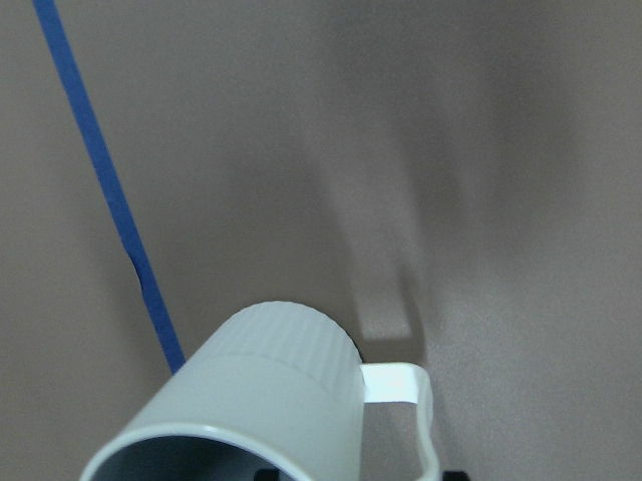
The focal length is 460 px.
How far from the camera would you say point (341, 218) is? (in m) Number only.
0.203
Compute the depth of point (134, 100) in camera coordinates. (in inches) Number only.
8.1
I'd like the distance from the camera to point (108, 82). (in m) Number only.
0.205
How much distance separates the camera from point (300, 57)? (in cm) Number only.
18.9
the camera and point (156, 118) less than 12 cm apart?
No
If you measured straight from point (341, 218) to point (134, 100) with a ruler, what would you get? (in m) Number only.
0.105
